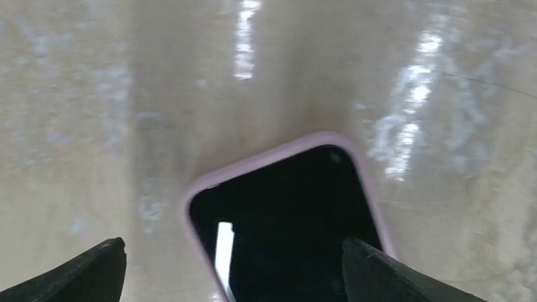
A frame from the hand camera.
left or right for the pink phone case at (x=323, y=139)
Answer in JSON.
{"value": "right"}
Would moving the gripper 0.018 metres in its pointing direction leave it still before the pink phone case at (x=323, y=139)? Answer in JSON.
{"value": true}
